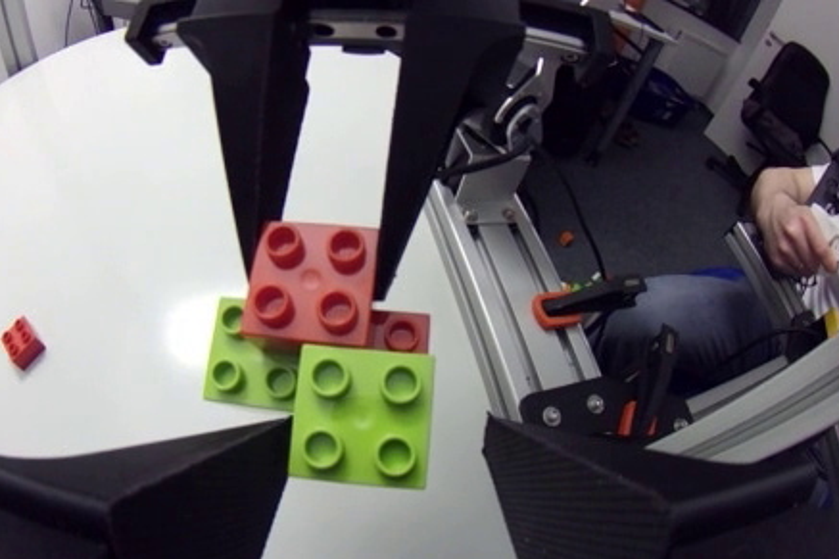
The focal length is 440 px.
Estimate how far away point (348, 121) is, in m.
0.48
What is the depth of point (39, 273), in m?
0.32
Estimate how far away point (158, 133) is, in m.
0.43
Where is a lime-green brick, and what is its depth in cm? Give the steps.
Pixel: (361, 423)
Edges: (294, 411), (429, 422)
Span in the image = √((429 − 294)² + (422 − 411)²) = 135 px
True span ≈ 3.1 cm
Distance = focal length × true span / span in the image = 440 × 3.1 / 135 = 10.1 cm
